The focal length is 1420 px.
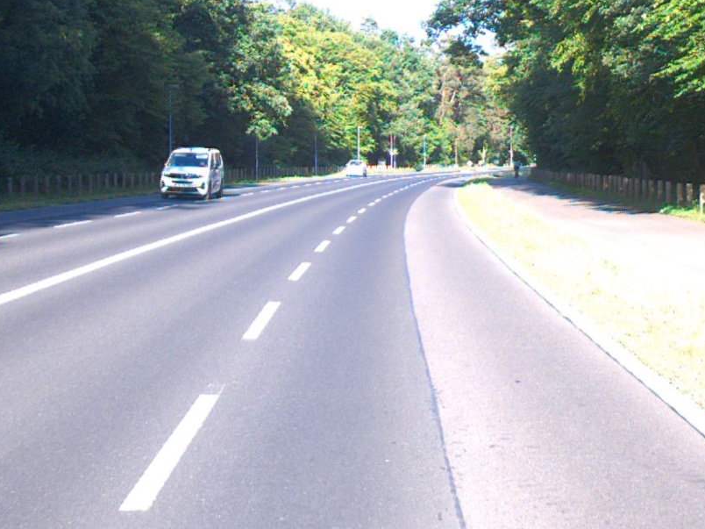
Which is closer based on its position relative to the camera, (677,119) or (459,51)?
(677,119)

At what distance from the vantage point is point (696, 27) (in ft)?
102

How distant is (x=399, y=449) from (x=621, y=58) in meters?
41.5

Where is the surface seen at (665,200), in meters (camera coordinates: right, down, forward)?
(9.53, -1.85, 42.81)

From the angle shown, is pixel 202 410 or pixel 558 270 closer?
pixel 202 410

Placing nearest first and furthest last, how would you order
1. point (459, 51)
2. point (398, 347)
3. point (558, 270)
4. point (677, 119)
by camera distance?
point (398, 347) < point (558, 270) < point (677, 119) < point (459, 51)

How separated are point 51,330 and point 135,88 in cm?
5999

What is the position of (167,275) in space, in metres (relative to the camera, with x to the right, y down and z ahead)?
(-2.32, 0.13, 17.89)

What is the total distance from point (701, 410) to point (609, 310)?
571 centimetres

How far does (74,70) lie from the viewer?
199ft

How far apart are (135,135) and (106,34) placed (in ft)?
32.9

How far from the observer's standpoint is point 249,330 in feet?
40.6

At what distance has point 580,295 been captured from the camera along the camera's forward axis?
1623 centimetres

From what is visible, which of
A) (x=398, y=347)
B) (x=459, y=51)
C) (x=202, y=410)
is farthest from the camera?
(x=459, y=51)

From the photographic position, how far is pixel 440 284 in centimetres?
1728

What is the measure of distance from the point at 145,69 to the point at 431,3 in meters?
17.3

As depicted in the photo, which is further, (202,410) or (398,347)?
(398,347)

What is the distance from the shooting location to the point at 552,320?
13.8 metres

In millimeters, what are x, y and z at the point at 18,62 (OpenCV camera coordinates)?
(-11847, -6830, 50341)

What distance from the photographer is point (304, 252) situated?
22.7m

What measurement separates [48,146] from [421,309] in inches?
2175

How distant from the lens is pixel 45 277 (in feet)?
57.1

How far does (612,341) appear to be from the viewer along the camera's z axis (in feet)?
40.3
